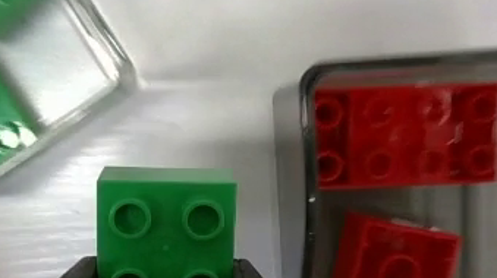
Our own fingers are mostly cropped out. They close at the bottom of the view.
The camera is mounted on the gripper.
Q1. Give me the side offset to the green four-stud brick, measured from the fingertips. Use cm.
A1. Right 0.1 centimetres.

